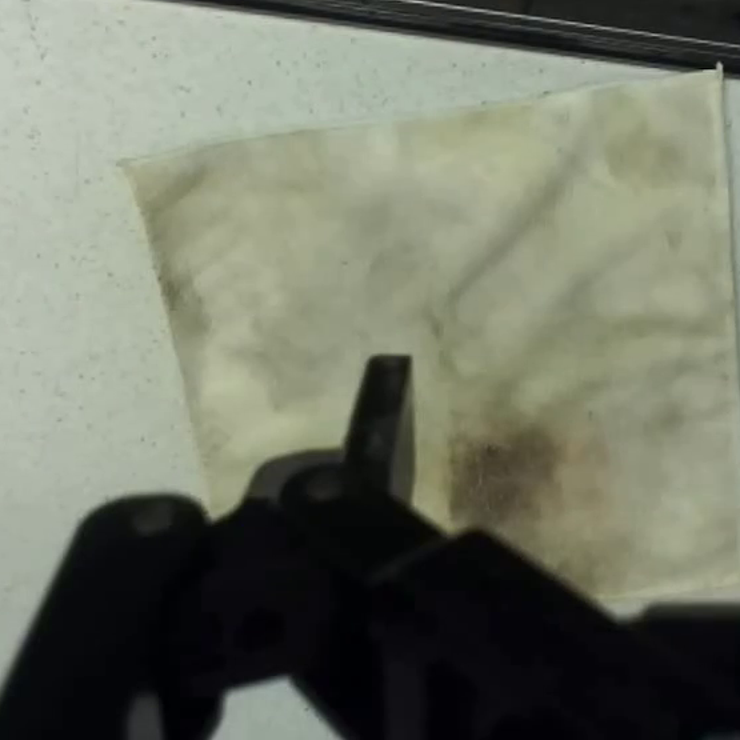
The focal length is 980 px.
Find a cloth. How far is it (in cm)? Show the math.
Location: (494, 242)
Endpoints: (189, 405), (735, 325)
Apparent size = √((735 − 189)² + (405 − 325)²) = 552 px
True size ≈ 28.8 cm
Depth = focal length × true size / apparent size = 980 × 28.8 / 552 = 51.1 cm
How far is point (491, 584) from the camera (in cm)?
9.1
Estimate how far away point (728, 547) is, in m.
0.54
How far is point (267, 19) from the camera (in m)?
0.46
